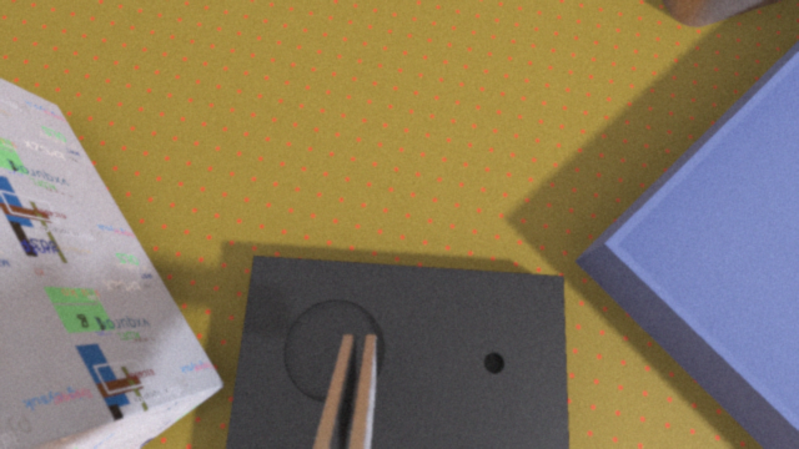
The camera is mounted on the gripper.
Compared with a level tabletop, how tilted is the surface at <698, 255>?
approx. 0°
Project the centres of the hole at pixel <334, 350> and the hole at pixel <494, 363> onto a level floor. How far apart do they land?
approx. 0.06 m
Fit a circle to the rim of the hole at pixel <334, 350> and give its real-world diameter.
approx. 0.04 m
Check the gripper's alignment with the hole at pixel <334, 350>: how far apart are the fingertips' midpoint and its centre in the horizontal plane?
approx. 0.01 m
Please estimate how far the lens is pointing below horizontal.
approx. 74°
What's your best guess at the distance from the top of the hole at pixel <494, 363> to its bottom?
approx. 0.01 m
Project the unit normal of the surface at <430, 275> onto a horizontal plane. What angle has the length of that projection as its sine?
approx. 1°
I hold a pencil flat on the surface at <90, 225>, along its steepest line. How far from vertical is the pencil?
approx. 12°
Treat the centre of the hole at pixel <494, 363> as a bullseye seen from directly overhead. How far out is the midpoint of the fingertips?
approx. 0.05 m
